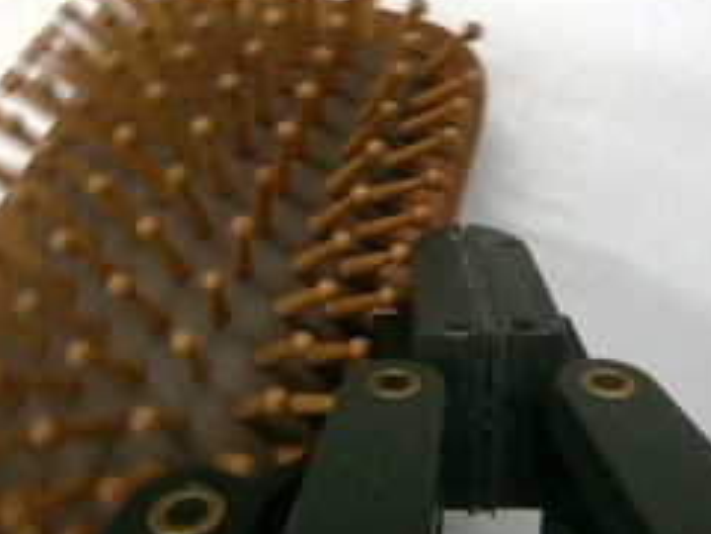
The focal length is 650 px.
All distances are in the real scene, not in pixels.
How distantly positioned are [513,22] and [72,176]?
11.2 cm

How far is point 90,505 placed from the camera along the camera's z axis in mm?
85

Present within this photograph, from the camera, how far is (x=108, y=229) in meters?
0.10

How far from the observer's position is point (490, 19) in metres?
0.16

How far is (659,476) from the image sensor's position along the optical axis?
5.4 centimetres

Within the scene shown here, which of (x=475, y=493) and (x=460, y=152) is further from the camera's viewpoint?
(x=460, y=152)

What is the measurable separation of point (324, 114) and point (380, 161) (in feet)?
0.06

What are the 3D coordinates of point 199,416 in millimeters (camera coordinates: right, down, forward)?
(-20, 20, 89)

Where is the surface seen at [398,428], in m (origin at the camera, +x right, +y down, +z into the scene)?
(0.004, 0.015, 0.062)

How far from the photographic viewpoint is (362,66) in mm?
122

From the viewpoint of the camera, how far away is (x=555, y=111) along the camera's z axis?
0.479 feet

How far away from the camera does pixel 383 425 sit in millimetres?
62

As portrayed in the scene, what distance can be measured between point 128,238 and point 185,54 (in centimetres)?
3.3

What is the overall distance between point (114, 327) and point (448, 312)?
4.9cm

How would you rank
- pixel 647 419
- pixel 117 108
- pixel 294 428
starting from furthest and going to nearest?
pixel 117 108, pixel 294 428, pixel 647 419

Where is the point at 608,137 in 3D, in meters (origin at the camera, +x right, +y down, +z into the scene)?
(0.058, -0.030, 0.143)

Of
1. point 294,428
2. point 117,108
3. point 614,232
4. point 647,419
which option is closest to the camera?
point 647,419

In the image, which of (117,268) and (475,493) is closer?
(475,493)

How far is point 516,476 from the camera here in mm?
76

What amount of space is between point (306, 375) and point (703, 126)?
0.11 metres

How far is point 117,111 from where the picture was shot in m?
0.11

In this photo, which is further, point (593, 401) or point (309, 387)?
point (309, 387)

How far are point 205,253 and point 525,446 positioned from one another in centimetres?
5.4
